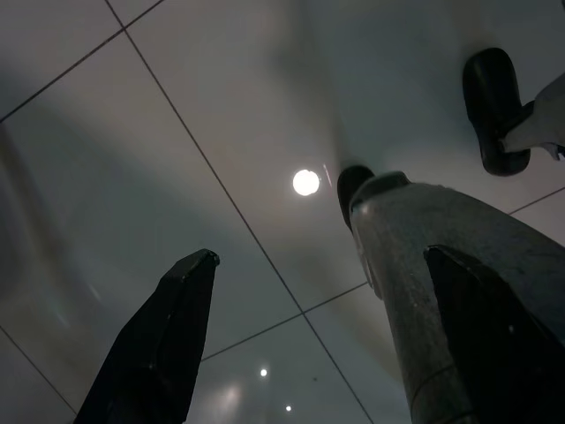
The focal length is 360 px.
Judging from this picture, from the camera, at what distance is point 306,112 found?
56.9cm

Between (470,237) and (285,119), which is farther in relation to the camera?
(285,119)

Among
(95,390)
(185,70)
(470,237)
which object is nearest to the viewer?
(95,390)

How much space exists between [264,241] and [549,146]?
43.0cm

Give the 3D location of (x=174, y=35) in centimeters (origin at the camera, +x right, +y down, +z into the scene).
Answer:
(-17.1, -27.0, 55.1)

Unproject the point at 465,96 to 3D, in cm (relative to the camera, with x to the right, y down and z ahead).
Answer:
(27.8, -17.7, 55.3)

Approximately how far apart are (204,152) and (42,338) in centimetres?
60.2

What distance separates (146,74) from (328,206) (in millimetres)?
365

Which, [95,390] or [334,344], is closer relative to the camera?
[95,390]

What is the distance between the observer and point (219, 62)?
0.563 meters

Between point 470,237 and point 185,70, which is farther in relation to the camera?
point 185,70

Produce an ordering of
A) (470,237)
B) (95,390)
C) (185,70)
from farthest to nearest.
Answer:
(185,70)
(470,237)
(95,390)

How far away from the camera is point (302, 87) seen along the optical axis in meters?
0.558

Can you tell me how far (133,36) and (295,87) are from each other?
26.1 cm

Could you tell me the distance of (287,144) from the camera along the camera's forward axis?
0.584 meters

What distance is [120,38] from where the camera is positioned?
1.818ft

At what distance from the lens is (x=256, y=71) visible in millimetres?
560

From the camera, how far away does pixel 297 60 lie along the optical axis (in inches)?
21.55

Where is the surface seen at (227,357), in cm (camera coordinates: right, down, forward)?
(-11.7, 29.5, 72.4)

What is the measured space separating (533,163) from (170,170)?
1.967ft

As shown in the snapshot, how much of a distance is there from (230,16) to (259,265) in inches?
16.11

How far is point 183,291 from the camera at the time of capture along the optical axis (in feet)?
0.271

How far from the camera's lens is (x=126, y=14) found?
0.540 metres
